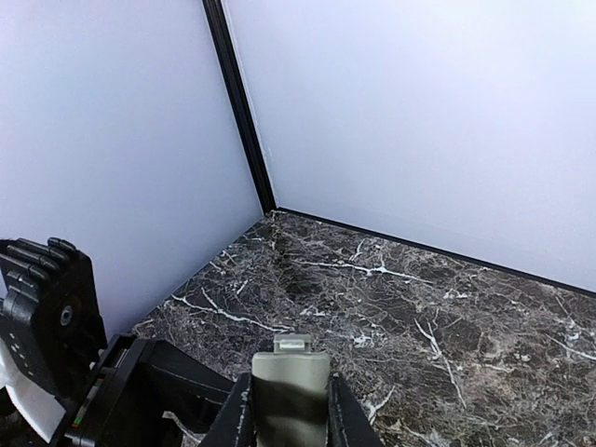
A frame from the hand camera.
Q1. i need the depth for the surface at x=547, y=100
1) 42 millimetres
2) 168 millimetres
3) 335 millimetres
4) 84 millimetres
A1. 3

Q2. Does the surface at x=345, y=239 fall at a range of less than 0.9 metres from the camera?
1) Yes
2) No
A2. 1

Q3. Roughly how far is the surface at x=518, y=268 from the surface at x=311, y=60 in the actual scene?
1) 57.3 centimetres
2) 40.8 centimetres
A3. 1

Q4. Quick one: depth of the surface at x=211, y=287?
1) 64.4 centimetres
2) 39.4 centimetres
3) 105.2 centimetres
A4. 1

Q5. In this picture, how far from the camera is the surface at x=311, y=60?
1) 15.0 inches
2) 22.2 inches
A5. 2

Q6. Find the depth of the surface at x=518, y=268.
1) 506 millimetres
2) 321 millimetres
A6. 1

